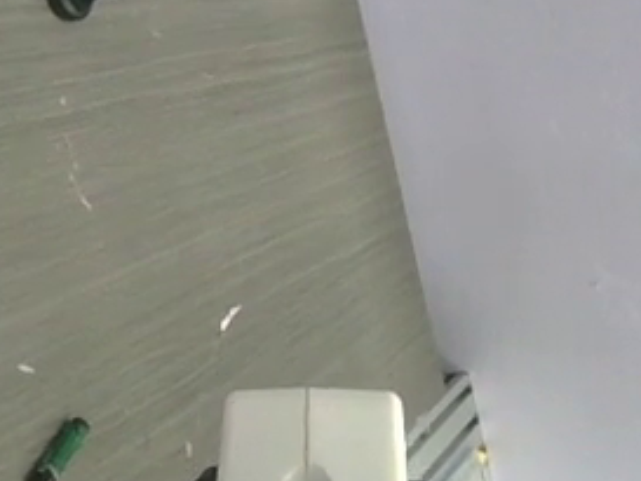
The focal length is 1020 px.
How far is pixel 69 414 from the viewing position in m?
0.479

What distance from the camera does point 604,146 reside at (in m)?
0.805

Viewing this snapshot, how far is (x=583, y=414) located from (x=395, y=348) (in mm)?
190

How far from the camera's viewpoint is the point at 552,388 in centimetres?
86.8

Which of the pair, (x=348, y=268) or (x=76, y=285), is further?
(x=348, y=268)

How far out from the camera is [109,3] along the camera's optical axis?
55.9cm

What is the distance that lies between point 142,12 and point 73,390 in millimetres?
222

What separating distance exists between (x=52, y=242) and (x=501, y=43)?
45.4 centimetres

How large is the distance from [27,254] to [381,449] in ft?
1.302

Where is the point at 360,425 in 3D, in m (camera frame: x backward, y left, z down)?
(-0.107, -0.004, 0.020)

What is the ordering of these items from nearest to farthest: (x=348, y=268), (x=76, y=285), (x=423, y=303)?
(x=76, y=285) < (x=348, y=268) < (x=423, y=303)

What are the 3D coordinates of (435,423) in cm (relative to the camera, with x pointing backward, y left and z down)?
(-83.7, -9.7, 15.4)

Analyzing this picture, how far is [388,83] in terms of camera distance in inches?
33.87

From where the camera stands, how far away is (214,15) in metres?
0.650

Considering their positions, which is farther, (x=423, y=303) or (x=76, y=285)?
(x=423, y=303)

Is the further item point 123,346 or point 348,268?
point 348,268

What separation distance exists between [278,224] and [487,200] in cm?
24.5

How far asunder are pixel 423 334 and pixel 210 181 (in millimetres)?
305

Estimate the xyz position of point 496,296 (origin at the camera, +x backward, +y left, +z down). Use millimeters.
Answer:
(-870, -151, 50)

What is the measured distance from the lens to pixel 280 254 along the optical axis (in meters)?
0.672

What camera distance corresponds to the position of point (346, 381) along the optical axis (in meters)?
0.720

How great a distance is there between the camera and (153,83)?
58.3 cm

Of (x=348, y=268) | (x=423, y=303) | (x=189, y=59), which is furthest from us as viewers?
(x=423, y=303)
